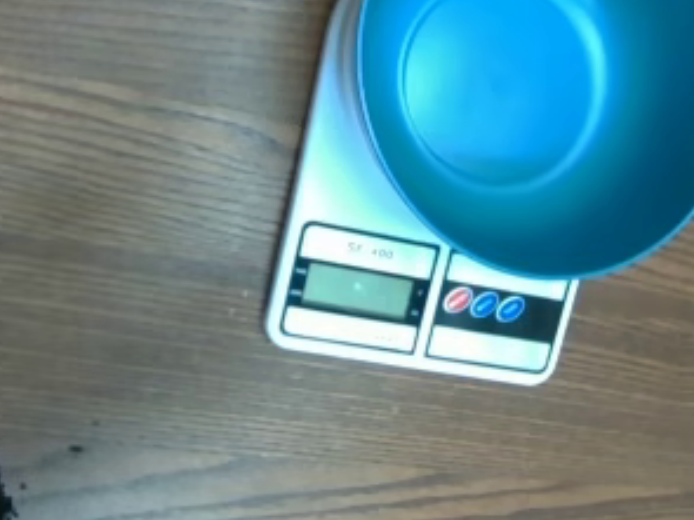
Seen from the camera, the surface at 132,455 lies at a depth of 0.366 m.
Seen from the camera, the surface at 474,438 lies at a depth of 0.406 m.
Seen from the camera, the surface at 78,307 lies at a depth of 0.354 m.
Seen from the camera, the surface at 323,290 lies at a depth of 0.361 m.
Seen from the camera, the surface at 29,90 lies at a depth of 0.339 m.
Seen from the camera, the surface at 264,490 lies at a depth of 0.383 m.
